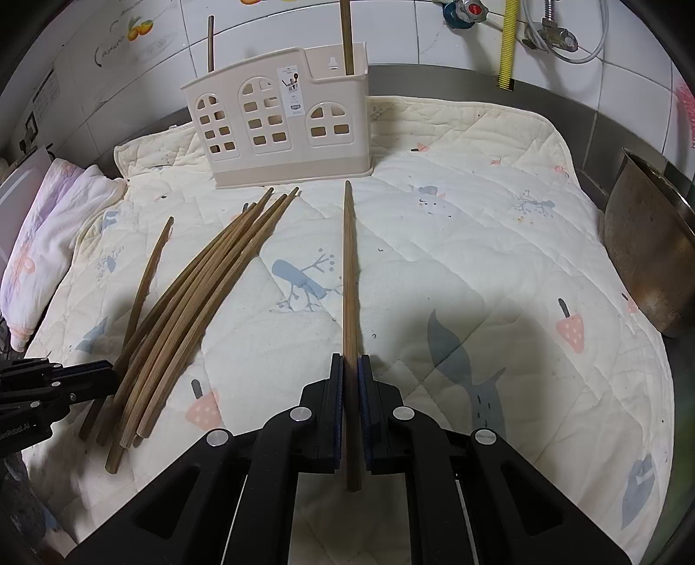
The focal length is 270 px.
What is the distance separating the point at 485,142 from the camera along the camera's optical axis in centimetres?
27.8

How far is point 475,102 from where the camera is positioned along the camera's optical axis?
25.9 centimetres

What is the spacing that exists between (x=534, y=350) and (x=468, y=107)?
0.32m

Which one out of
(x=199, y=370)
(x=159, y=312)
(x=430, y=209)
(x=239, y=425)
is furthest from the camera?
(x=430, y=209)

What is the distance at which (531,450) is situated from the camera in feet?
0.29

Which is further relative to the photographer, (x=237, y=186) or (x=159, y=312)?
(x=237, y=186)

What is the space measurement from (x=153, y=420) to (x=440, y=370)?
0.16m

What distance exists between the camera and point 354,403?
11.4cm

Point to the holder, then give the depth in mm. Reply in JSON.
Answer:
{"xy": [278, 126], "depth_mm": 216}

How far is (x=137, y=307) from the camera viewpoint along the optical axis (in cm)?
17.1

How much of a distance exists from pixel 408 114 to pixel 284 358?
32.5cm

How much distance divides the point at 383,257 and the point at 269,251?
8.4 cm

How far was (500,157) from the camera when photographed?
27.3 centimetres

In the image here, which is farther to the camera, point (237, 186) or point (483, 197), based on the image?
point (237, 186)

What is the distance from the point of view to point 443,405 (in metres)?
0.11

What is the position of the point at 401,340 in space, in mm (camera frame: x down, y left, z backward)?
(23, -28, -135)

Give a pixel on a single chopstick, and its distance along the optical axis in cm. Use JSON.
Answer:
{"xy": [349, 270], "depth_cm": 16.7}

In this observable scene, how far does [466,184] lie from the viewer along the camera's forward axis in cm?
23.1

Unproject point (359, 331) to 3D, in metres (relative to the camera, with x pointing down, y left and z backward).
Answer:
(0.019, -0.007, -0.142)

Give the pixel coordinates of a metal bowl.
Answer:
(652, 252)
